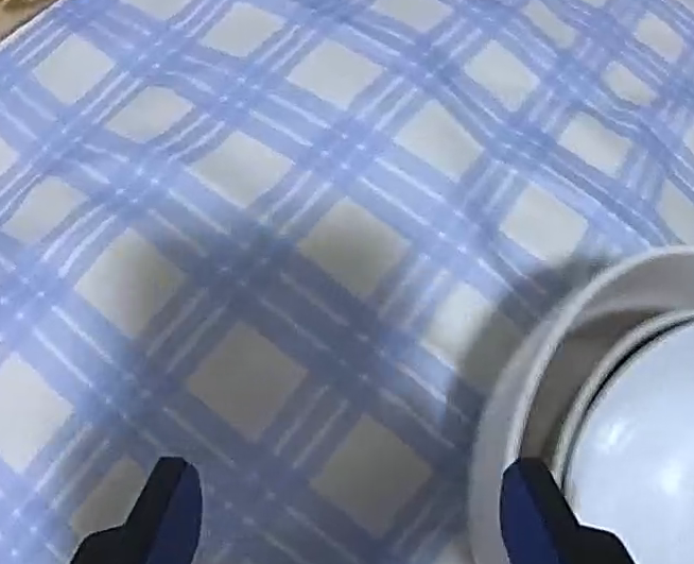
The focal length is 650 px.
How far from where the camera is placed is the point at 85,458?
0.616ft

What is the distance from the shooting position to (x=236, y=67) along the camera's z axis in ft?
0.839

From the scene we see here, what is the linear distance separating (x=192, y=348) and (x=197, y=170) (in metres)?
0.067

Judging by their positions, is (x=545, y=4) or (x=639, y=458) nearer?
(x=639, y=458)

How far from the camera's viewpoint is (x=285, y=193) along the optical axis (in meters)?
0.229

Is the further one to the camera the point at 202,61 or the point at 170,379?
the point at 202,61

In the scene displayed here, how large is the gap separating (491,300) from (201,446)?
0.109m

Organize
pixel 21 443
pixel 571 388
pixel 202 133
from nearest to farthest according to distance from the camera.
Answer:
pixel 571 388 < pixel 21 443 < pixel 202 133

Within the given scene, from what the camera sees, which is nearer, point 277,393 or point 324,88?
point 277,393

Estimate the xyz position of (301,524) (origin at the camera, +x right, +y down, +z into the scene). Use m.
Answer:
(-0.014, 0.073, 0.188)

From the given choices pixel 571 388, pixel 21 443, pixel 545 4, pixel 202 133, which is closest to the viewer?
pixel 571 388

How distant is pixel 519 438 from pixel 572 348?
29mm

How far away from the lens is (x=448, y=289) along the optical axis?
22.2 cm

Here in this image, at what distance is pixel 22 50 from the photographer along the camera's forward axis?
257 millimetres

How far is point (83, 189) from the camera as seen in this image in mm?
226

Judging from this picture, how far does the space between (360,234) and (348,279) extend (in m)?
0.018

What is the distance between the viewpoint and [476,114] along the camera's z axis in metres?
0.258

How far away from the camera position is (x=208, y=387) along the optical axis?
20.1 cm

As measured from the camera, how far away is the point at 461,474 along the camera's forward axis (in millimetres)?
199

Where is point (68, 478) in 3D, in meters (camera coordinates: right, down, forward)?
(-0.087, 0.060, 0.185)

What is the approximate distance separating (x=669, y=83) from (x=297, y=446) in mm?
258

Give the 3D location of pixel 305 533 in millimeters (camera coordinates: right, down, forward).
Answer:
(-13, 75, 187)

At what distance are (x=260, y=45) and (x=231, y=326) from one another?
4.91 inches
